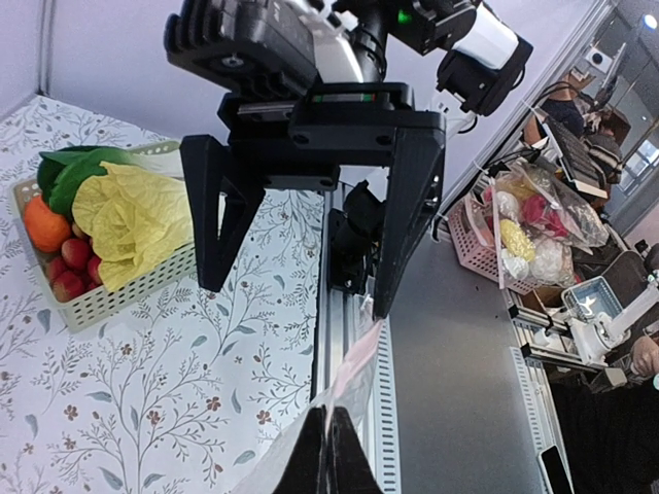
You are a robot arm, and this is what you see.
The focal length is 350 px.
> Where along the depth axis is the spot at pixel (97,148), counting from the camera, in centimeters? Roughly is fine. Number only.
37
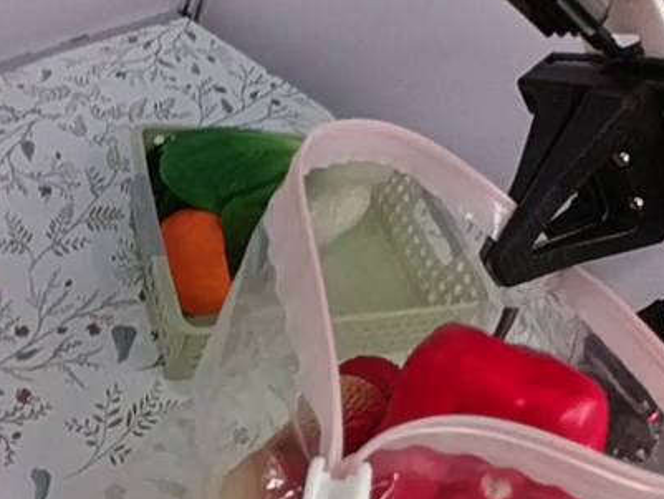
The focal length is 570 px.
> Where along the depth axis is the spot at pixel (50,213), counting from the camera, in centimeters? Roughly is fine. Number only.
45
